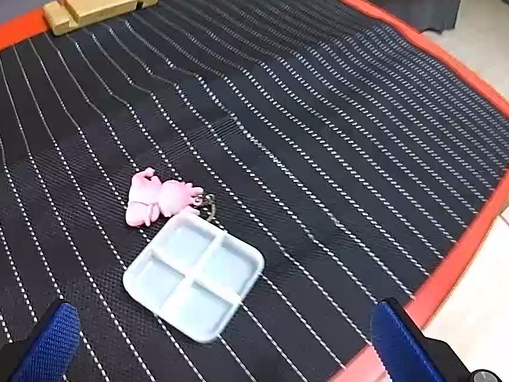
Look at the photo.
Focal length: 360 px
**Question:** Scanning this image right to left, as in Arabic, would you reach the pink toy keychain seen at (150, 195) after or before the centre?
1. after 2. before
**Answer:** 1

**Question:** Pushing the pink toy keychain from its left side in the image, would it travel toward the middle or the edge of the photo?
1. the middle 2. the edge
**Answer:** 1

